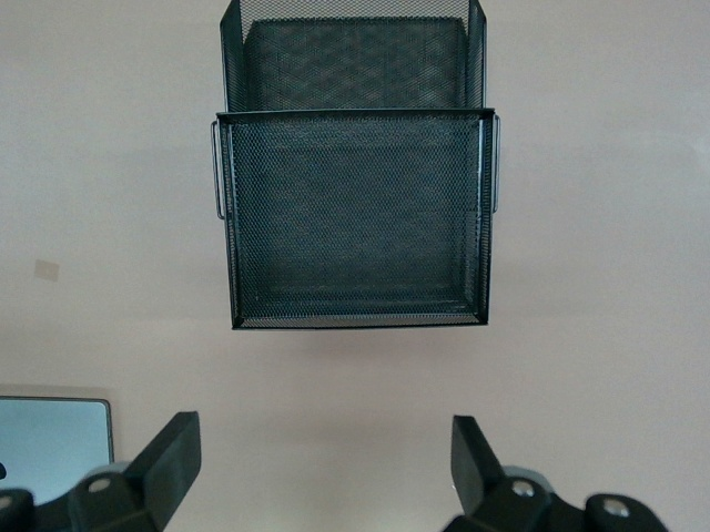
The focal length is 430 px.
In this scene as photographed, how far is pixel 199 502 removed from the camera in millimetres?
612

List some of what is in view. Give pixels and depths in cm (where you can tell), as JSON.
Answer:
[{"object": "shut silver laptop", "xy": [52, 443], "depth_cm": 59.1}, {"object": "black mesh tray", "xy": [355, 215]}]

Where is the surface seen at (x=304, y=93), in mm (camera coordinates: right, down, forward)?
(-65, -211, 518)

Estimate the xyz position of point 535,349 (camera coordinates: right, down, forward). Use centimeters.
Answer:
(23.9, 11.1, 57.7)

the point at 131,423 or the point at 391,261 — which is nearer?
the point at 391,261

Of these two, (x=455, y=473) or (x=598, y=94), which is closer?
(x=455, y=473)

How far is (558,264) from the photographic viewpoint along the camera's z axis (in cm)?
55.9

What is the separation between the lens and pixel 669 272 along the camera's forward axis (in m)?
0.562

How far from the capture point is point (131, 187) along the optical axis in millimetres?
536

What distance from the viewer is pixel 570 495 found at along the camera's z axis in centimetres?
61.3

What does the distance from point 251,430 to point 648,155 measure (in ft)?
2.085

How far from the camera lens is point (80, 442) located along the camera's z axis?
590 millimetres

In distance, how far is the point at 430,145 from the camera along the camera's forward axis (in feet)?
1.740

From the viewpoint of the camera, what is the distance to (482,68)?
0.400 metres

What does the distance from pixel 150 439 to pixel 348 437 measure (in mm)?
278

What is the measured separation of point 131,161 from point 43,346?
0.916 ft

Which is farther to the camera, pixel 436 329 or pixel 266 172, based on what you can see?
pixel 436 329

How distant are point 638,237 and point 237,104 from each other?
518 millimetres
